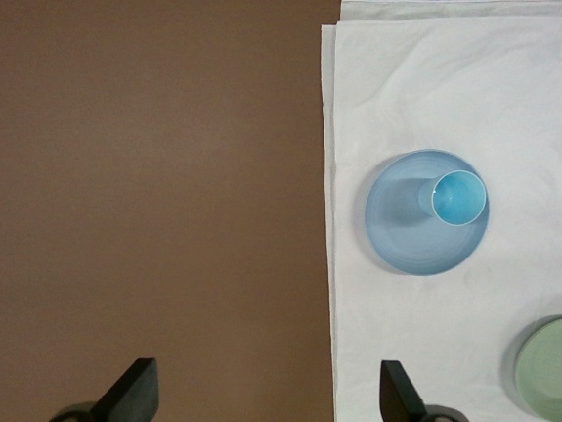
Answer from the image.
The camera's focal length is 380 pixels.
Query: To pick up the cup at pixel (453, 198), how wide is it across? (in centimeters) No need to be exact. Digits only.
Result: 9
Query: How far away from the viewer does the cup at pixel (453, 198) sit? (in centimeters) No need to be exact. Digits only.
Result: 58
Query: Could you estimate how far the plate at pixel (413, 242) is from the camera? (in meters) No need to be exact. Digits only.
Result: 0.61
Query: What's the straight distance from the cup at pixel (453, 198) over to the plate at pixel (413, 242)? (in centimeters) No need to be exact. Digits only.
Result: 9
